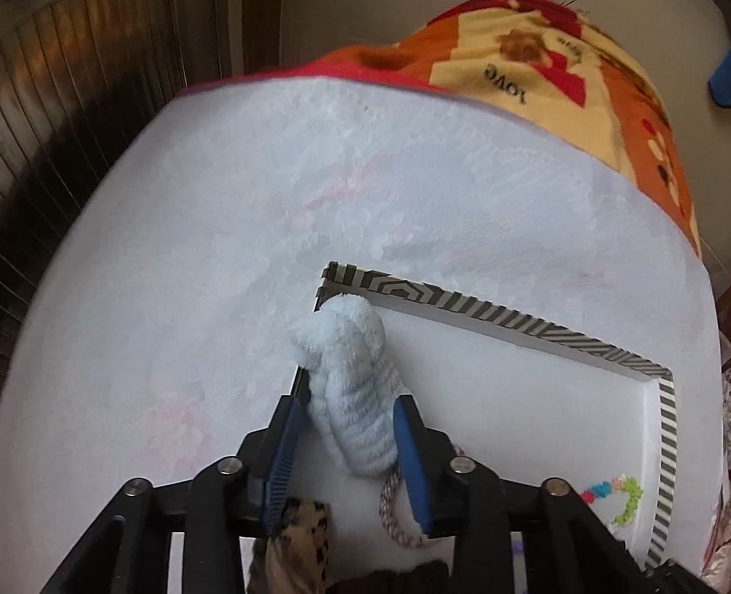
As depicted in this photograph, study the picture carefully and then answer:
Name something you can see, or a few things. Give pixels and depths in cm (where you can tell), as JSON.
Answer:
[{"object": "pale blue fluffy scrunchie", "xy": [356, 379], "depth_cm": 12.9}, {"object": "dark slatted wall", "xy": [33, 153]}]

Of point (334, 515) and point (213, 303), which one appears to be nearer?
point (334, 515)

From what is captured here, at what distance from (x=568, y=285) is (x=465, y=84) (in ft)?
0.670

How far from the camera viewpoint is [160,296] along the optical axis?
0.582ft

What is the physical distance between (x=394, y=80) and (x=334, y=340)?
0.241 m

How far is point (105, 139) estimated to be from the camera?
264 mm

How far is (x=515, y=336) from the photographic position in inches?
7.98

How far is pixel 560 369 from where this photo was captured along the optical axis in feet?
0.687

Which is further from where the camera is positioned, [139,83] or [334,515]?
[139,83]

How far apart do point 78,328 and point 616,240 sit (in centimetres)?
45.8

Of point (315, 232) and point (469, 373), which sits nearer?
point (469, 373)

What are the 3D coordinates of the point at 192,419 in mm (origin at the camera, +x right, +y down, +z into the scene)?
(-96, 67, 152)

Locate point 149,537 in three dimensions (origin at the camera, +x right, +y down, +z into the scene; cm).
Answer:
(-4.9, 5.4, 4.6)

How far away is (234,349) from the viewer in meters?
0.175

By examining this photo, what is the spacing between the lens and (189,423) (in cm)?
15.0

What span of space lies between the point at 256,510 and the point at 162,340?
0.474 ft

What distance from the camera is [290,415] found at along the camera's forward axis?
0.347 ft

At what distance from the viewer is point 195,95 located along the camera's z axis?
9.75 inches
